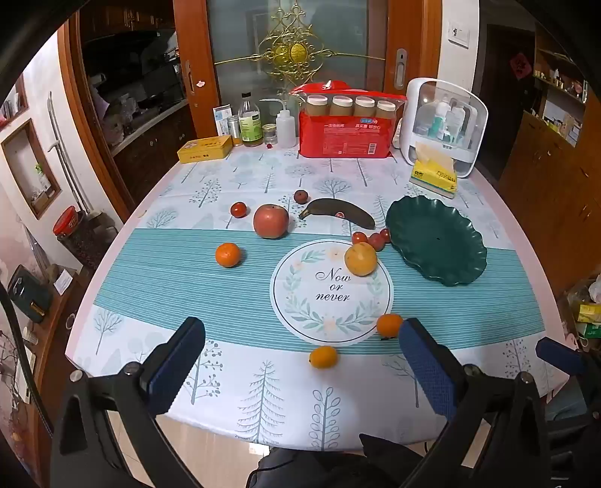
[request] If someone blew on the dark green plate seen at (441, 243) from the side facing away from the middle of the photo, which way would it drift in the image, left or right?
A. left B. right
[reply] A
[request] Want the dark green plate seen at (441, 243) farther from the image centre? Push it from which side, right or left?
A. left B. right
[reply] A
